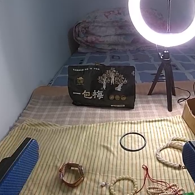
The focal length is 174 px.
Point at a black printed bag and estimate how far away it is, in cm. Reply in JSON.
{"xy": [101, 90], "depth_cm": 59.7}
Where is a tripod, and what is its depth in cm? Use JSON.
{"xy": [168, 81], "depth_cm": 57.7}
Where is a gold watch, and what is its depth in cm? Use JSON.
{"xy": [71, 174], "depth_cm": 37.0}
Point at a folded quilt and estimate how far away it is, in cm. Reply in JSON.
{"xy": [108, 32], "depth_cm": 125.0}
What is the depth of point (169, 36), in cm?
51.4
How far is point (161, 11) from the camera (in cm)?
157.9
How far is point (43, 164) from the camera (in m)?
0.391
